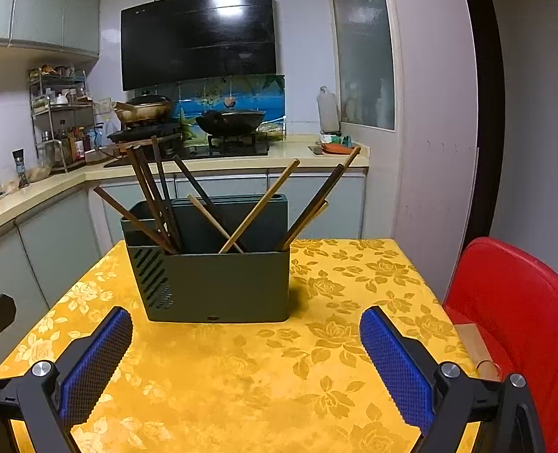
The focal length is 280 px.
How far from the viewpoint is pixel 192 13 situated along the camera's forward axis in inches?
43.57

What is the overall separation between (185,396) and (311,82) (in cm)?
153.2

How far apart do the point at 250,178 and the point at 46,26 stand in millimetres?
1289

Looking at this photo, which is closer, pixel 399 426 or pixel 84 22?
pixel 399 426

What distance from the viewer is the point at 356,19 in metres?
0.926

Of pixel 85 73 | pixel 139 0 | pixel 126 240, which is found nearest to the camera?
pixel 126 240

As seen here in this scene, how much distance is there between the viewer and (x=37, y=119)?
38.43 inches

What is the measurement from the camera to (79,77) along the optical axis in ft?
3.855

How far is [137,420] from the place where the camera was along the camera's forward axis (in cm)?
21.7

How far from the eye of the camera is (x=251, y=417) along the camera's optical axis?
0.241 m

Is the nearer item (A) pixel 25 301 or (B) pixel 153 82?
(A) pixel 25 301

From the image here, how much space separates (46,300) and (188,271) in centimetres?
85.6

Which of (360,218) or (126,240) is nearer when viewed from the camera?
(126,240)

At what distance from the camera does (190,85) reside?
4.530 ft

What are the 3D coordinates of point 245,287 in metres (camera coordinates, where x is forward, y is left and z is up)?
(0.355, 0.042, -0.079)

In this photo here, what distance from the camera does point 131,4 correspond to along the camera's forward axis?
3.711 ft

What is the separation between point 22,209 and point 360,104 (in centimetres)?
136.5

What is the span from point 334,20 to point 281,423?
1.716 metres

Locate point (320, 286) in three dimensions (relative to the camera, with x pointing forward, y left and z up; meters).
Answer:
(0.462, -0.070, -0.099)

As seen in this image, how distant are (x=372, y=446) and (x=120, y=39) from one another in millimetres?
1966

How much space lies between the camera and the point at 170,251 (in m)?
0.327

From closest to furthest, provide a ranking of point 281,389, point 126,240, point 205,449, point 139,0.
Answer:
point 205,449
point 281,389
point 126,240
point 139,0

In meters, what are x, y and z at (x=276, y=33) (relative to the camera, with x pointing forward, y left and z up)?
(1.289, -0.022, 1.056)
